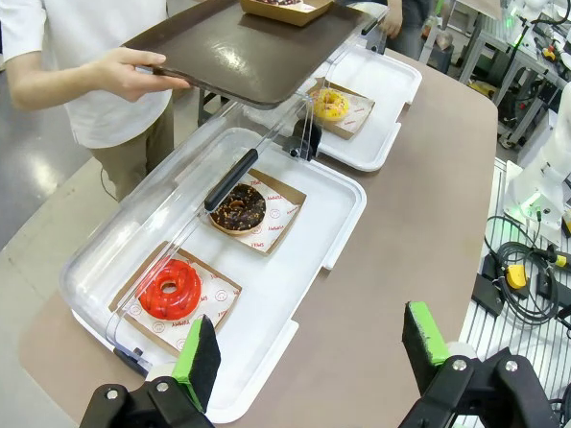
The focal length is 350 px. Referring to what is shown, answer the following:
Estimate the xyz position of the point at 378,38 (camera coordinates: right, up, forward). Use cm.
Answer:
(25.7, 47.9, 84.8)

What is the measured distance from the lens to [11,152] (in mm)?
1625

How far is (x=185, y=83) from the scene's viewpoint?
44.0cm

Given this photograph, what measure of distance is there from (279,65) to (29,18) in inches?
17.28

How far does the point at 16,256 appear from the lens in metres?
1.306

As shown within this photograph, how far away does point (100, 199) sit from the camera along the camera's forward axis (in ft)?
5.053

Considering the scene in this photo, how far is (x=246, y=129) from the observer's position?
0.659 metres

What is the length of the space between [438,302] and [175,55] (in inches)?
22.70

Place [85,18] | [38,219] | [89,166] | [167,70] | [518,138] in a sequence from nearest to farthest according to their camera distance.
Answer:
[167,70] → [85,18] → [38,219] → [89,166] → [518,138]

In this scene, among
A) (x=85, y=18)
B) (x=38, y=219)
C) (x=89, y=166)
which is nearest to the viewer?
(x=85, y=18)

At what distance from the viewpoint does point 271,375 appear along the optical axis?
17.50 inches

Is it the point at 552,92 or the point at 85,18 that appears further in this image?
the point at 552,92

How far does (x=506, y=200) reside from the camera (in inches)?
34.33

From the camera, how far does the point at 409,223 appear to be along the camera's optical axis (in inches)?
24.06

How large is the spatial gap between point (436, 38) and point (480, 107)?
1493 mm

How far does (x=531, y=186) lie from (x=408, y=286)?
1.895ft

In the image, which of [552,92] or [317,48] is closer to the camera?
[317,48]

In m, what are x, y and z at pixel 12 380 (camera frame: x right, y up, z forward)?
(-1.141, -0.702, 1.009)

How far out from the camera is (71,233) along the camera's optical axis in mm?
1418

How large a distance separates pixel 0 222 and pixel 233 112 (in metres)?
1.570

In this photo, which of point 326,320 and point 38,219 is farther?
point 38,219

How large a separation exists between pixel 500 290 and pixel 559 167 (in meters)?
0.367

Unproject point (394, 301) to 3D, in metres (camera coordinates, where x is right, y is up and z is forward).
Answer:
(0.175, -0.140, 0.526)
